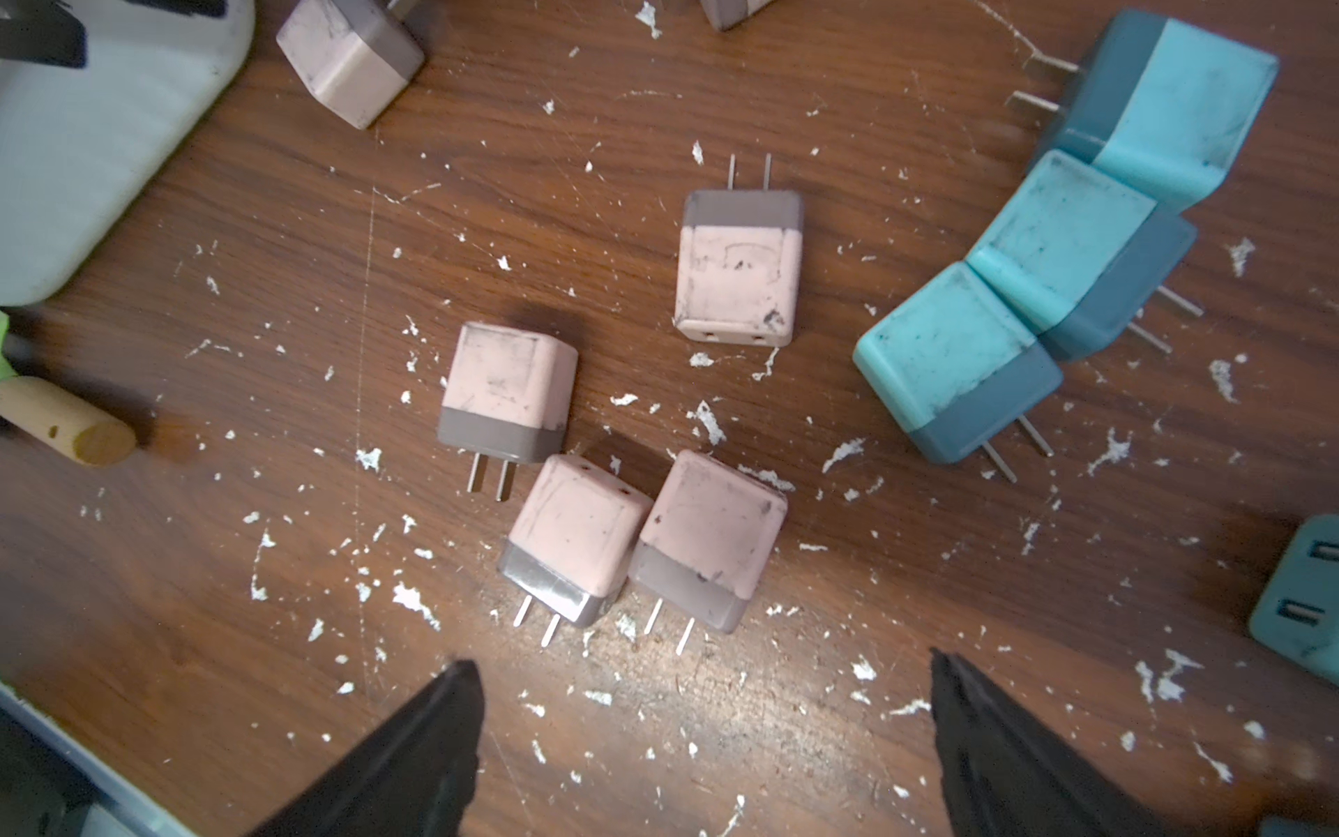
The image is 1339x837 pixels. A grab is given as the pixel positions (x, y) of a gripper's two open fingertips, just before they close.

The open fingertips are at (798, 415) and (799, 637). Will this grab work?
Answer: No

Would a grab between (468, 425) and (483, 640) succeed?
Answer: No

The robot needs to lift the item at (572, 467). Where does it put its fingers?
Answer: [[647, 447], [651, 618]]

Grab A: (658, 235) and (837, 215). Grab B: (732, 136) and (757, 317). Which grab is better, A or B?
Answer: A

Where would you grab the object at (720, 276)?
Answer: [[660, 278], [830, 286]]

